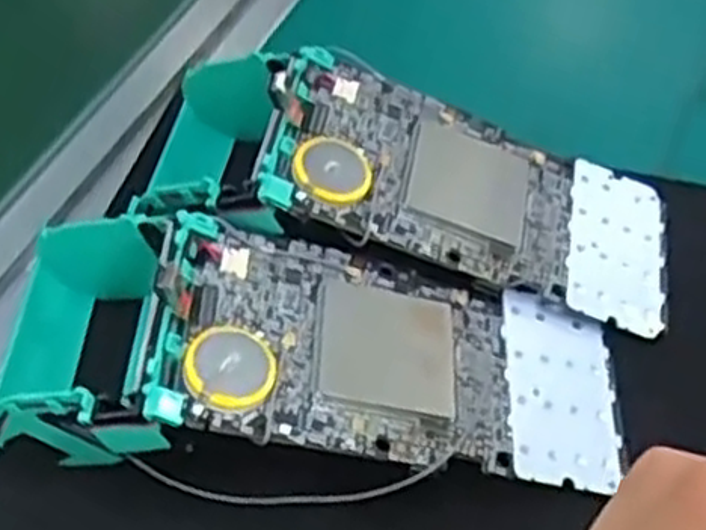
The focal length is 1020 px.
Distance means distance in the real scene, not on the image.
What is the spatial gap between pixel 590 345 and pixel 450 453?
0.067 m

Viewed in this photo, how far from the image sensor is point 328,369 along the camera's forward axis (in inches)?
11.05

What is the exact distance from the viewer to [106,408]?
265mm

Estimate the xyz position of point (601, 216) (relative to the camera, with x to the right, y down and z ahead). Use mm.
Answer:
(83, -16, 341)

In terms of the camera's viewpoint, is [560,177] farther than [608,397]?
Yes

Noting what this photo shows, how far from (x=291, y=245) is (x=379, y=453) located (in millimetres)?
70

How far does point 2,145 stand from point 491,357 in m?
1.353

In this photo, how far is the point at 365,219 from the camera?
12.03 inches

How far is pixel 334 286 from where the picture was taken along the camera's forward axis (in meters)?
0.299

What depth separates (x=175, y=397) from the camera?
0.262 meters

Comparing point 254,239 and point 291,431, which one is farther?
point 254,239

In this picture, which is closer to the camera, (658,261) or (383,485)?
(383,485)

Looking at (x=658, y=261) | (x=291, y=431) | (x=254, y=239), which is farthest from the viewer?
(x=658, y=261)

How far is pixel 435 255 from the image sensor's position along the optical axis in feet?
1.014

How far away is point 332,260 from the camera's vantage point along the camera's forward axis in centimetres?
30.5

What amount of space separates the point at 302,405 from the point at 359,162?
83mm

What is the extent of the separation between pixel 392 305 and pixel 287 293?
0.032 meters

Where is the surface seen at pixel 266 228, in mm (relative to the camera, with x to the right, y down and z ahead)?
(-26, -11, 305)

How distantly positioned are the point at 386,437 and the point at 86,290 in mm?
114

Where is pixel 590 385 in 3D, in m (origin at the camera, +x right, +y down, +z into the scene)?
(0.071, 0.036, 0.305)

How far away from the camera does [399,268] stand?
0.310 metres

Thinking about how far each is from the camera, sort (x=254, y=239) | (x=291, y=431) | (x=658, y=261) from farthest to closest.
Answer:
(x=658, y=261) > (x=254, y=239) > (x=291, y=431)

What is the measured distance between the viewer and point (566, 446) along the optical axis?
29.0cm
